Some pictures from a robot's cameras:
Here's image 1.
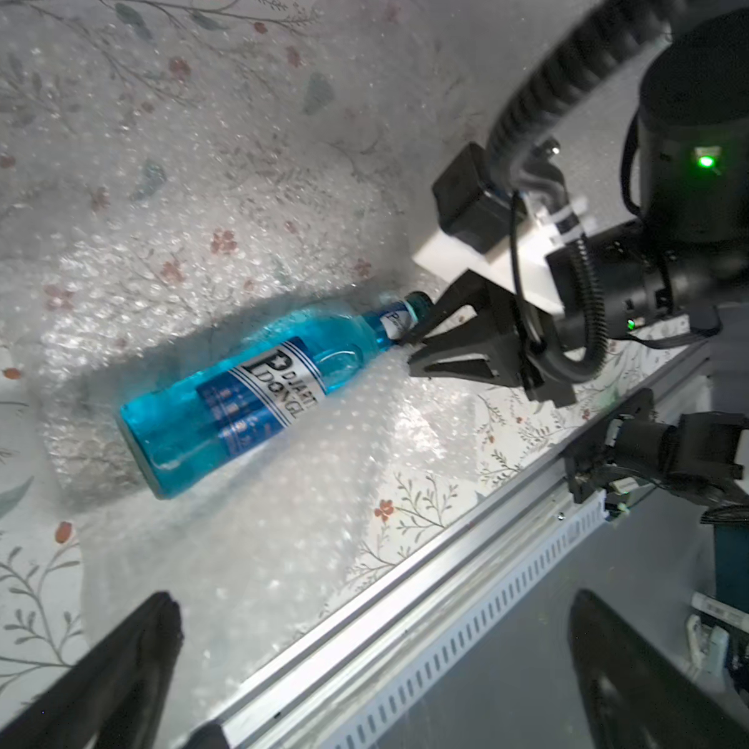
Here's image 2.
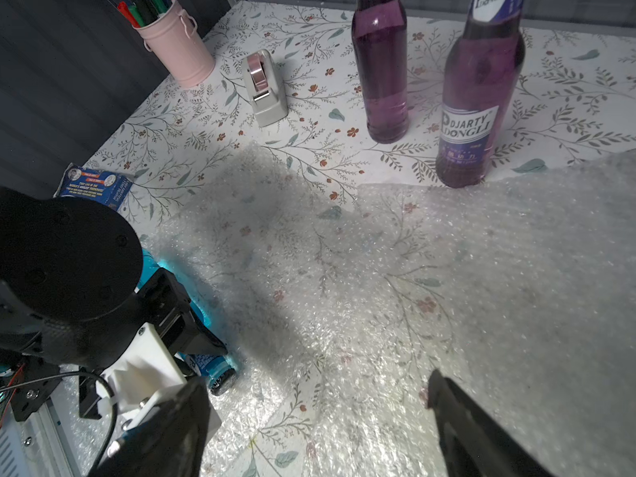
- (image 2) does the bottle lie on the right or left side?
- right
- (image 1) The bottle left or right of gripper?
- left
